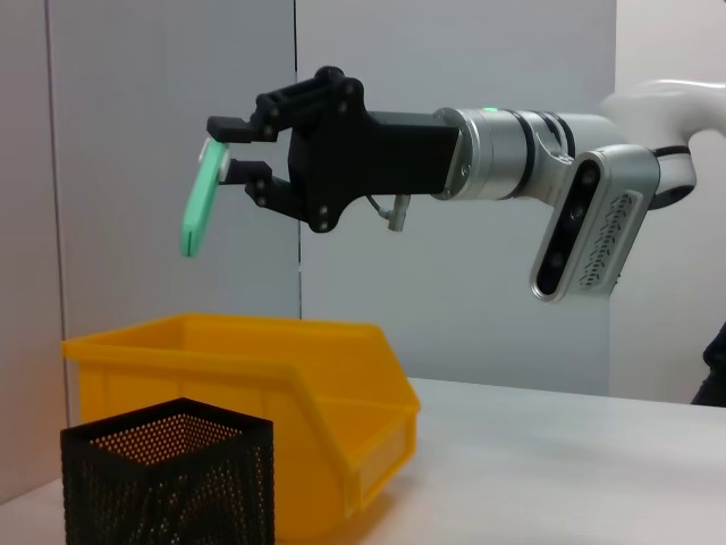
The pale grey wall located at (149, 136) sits 0.646 meters from the camera.
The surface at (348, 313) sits 0.927 meters from the camera.
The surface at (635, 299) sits 1.894 meters from the camera.
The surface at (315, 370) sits 0.552 meters from the camera.
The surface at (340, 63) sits 0.897 meters from the camera.
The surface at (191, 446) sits 0.375 meters from the camera.
